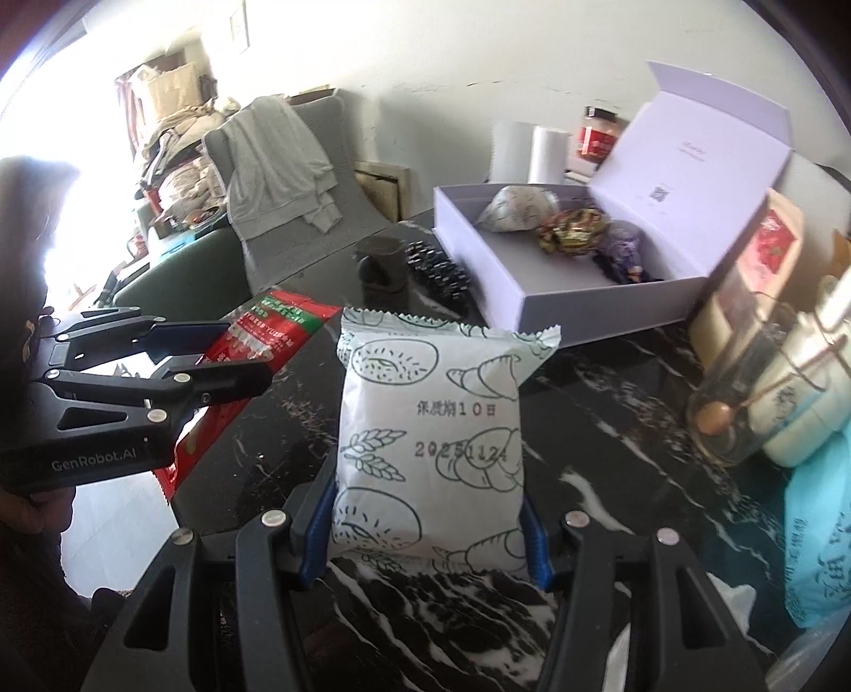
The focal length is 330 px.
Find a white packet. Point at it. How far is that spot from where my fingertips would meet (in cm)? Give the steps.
Where the fingertips would meet: pixel (426, 458), depth: about 12.9 cm
White packet: pixel (430, 455), depth: about 8.2 cm
Ahead = object depth - fingertip depth = 8.2 - 12.9 = -4.7 cm
Right of the fingertips: about 0.1 cm
Down from the fingertips: about -1.4 cm
Straight-line distance = sqrt(ahead^2 + right^2 + down^2) = sqrt((-4.7)^2 + 0.1^2 + (-1.4)^2) = 4.9 cm
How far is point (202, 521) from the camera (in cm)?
16.6
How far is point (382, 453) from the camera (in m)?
0.084
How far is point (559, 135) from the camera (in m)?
0.330
